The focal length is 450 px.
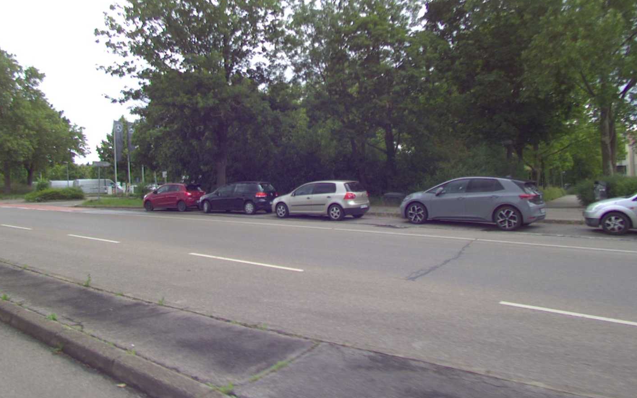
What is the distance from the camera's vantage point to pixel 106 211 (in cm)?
2738

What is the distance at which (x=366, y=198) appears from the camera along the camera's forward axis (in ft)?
56.5

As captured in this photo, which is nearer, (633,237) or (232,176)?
(633,237)

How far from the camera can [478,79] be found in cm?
2779

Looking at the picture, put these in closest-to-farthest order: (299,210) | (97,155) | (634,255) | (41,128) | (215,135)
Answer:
(634,255) < (299,210) < (215,135) < (41,128) < (97,155)

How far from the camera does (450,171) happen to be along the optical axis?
24.2 metres

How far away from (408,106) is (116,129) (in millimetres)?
35609

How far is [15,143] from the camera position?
4366cm

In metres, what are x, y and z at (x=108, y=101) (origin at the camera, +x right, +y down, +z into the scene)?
(-9.93, -4.46, 20.28)

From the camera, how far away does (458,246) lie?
1061 centimetres

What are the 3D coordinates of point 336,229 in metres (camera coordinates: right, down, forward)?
(0.55, 0.95, 14.74)

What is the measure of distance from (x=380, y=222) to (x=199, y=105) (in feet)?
31.0

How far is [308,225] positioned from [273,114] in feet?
27.3

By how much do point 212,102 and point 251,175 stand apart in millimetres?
13185

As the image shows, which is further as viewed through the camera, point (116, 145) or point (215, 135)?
point (116, 145)

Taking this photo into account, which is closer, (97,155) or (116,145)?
(116,145)

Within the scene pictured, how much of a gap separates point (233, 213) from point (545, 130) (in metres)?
20.0

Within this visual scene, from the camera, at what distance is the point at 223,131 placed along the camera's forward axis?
25.4m

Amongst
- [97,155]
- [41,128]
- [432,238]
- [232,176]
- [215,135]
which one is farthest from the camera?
[97,155]

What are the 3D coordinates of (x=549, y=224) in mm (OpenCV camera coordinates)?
(7185, 755, 15025)

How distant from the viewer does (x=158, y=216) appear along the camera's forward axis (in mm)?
23011

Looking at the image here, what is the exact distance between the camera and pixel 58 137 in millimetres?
49856

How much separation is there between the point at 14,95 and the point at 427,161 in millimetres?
45503
